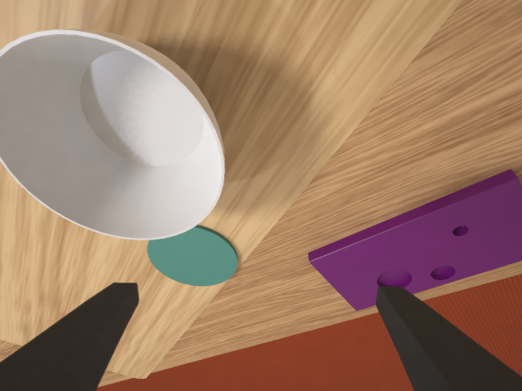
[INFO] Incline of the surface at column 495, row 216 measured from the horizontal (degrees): 0
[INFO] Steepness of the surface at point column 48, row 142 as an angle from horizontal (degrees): 67
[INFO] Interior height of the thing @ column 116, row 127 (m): 0.056
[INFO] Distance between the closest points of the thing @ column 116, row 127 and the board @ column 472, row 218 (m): 0.128
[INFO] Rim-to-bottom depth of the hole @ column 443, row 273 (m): 0.006
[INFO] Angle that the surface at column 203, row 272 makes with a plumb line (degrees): 90
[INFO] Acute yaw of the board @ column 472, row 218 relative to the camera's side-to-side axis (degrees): 37
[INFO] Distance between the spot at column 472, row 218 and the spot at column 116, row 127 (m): 0.277
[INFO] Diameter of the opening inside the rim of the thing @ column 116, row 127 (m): 0.130
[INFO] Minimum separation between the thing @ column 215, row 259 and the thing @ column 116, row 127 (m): 0.055
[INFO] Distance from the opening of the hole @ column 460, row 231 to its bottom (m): 0.007
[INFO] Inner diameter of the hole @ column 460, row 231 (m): 0.012
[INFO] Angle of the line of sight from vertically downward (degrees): 39
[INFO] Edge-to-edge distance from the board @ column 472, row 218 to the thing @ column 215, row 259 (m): 0.068
